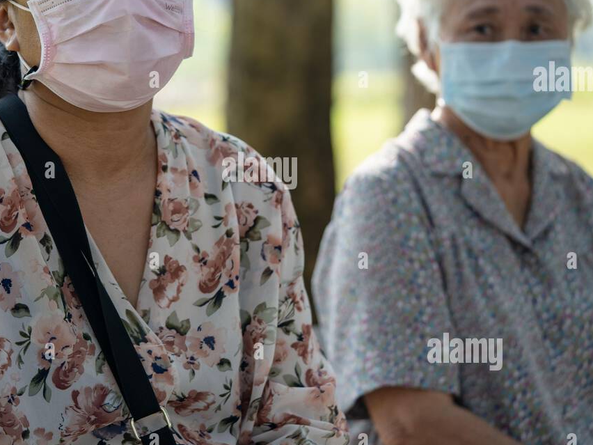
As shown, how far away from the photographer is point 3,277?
2042 mm

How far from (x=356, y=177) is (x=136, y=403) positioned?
1.07 m

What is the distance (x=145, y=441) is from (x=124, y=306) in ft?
0.96

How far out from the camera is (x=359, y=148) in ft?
38.5

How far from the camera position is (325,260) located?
9.77 ft

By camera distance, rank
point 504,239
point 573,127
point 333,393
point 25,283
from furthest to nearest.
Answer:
point 573,127
point 504,239
point 333,393
point 25,283

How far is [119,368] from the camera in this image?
6.77ft

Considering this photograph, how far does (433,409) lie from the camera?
8.80ft

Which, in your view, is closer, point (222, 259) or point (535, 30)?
point (222, 259)

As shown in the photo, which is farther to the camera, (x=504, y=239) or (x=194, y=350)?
(x=504, y=239)

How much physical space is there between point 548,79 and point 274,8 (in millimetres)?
1977

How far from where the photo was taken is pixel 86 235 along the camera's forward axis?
6.97ft

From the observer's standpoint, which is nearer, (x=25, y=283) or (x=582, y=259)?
(x=25, y=283)

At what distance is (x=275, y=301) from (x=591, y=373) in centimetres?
111

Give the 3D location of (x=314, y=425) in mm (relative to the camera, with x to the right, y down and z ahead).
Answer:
(44, 487, 2379)

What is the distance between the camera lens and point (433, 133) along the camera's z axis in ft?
9.89

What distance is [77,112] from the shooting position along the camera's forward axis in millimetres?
2224

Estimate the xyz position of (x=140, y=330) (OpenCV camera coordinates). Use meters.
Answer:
(-0.34, 0.24, 2.14)

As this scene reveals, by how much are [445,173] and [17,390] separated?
1448mm

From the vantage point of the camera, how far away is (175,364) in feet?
7.14

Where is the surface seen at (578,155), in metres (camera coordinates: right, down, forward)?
(2.97, -0.71, 10.48)

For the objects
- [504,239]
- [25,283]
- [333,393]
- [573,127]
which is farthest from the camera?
[573,127]

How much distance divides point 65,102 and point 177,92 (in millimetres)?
7622
